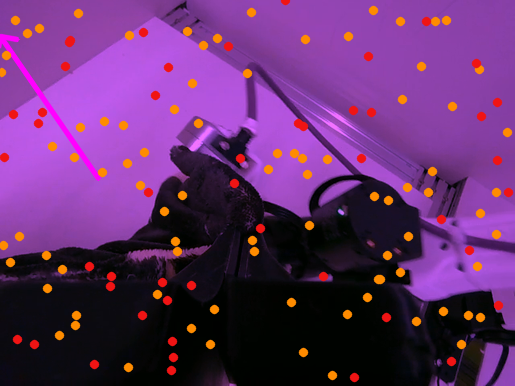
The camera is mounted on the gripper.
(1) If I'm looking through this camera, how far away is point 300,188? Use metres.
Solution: About 0.565 m
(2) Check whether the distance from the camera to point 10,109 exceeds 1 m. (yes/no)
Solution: No
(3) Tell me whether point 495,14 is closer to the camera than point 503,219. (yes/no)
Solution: No
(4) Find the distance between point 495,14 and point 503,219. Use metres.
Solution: About 0.363 m
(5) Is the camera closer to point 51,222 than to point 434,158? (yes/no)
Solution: Yes
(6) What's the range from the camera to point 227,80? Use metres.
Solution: About 0.636 m
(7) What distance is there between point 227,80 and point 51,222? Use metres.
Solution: About 0.405 m
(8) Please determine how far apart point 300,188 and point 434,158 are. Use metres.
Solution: About 0.315 m
